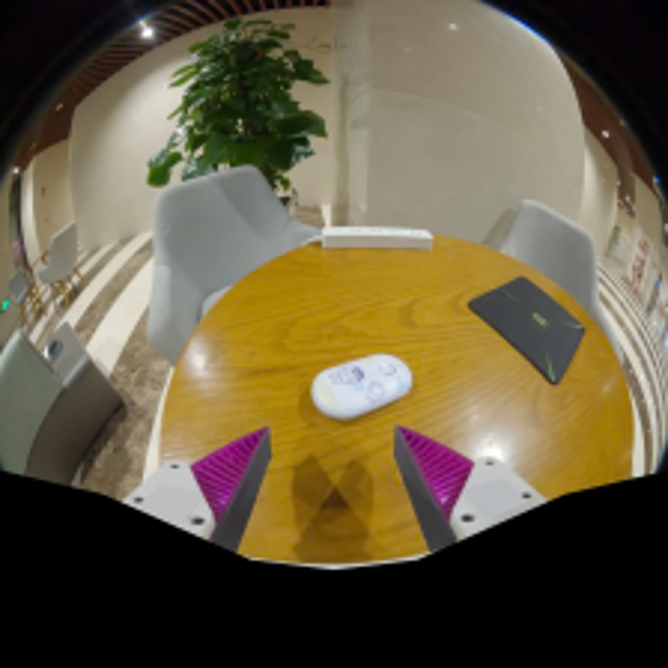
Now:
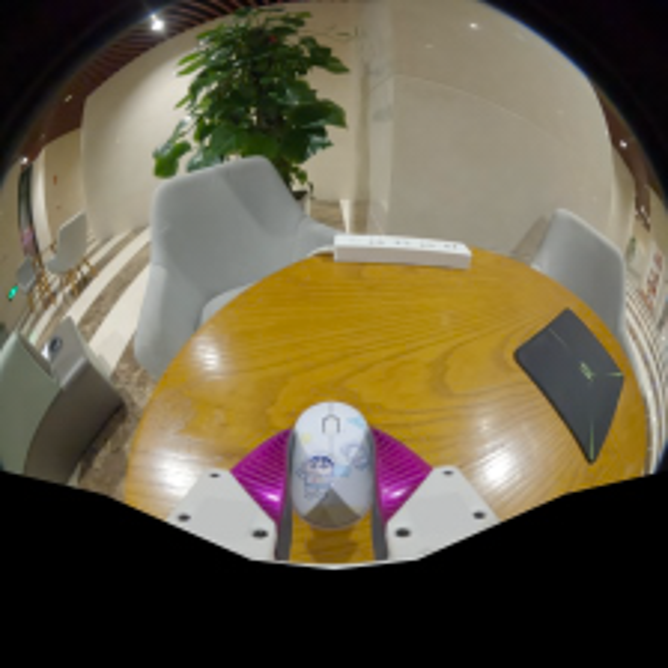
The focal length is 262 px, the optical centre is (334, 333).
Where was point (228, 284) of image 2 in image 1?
[224, 282]
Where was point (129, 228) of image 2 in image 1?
[116, 239]
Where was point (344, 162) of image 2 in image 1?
[324, 168]
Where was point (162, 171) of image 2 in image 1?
[155, 180]
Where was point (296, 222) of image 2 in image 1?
[284, 223]
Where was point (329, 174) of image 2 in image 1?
[311, 181]
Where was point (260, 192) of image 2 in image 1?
[252, 198]
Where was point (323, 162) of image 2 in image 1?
[306, 170]
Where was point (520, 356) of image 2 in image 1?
[473, 305]
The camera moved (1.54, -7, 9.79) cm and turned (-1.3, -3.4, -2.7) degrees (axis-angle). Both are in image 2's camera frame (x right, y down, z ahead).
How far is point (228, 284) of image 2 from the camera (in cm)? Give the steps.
Match in image 1: (224, 282)
Lens distortion: too large to triangulate
Estimated depth ≈ 88.5 cm
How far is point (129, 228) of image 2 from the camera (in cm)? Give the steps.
Match in image 1: (116, 239)
Lens distortion: too large to triangulate
Estimated depth ≈ 287.7 cm
